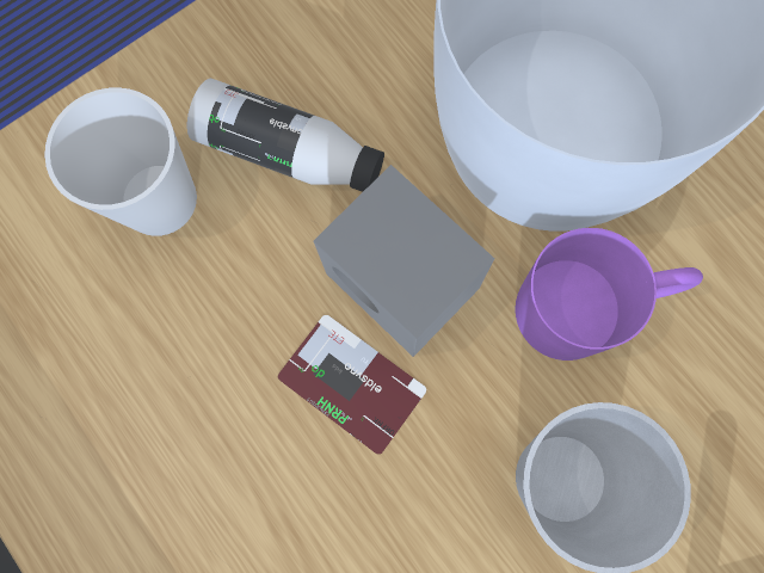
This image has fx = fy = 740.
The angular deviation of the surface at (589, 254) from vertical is 2°.
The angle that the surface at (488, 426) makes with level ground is 0°.
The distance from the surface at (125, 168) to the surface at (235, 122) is 8.8 centimetres.
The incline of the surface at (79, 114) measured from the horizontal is 82°.
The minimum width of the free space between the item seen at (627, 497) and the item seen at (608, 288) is 3.6 centimetres.
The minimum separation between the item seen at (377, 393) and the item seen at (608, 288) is 7.4 centimetres.
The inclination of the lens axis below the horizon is 77°.
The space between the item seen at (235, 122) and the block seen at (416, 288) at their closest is 1.4 centimetres.
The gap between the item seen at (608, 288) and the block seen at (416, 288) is 2.3 centimetres.
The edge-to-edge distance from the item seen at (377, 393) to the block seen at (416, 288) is 1.1 centimetres.
